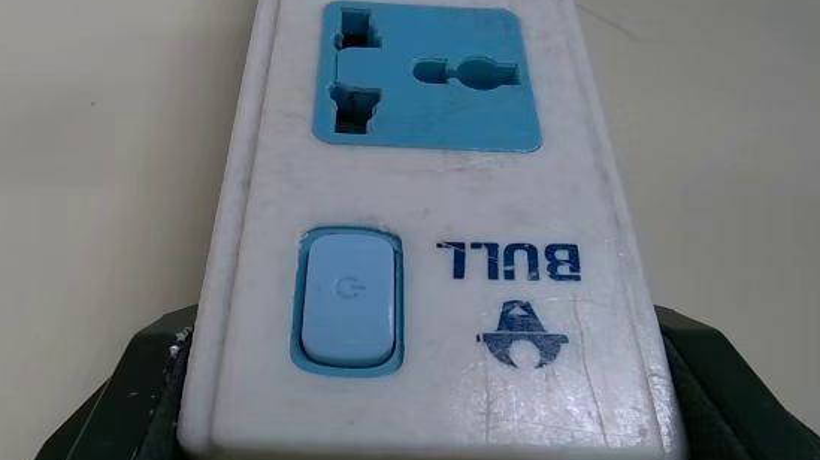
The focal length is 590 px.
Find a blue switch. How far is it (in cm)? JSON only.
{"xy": [350, 300], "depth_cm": 7.1}
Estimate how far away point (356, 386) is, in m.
0.066
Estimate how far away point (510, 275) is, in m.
0.074
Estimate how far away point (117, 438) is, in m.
0.061
